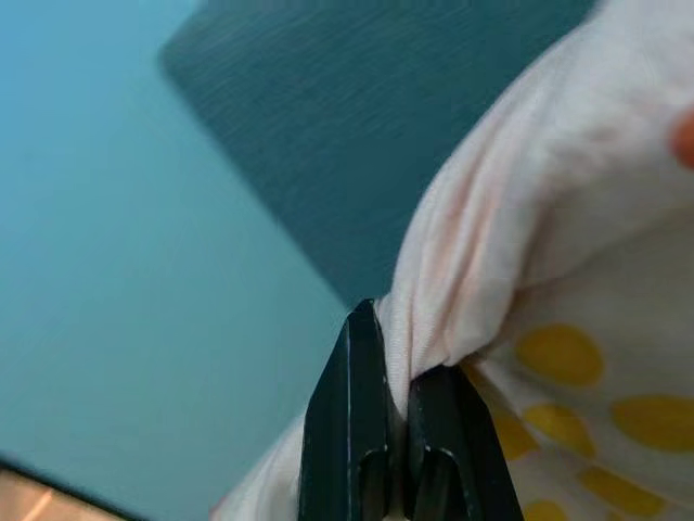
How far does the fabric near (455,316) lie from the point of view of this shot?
Roughly 8 centimeters from the viewpoint.
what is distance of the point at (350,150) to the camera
I'd estimate 30 centimeters.
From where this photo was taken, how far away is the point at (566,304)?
It's about 8 centimeters away.
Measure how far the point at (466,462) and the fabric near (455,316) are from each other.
Close to 2 centimeters.
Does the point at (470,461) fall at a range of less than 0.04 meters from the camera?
nope
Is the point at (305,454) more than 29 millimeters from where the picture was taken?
yep
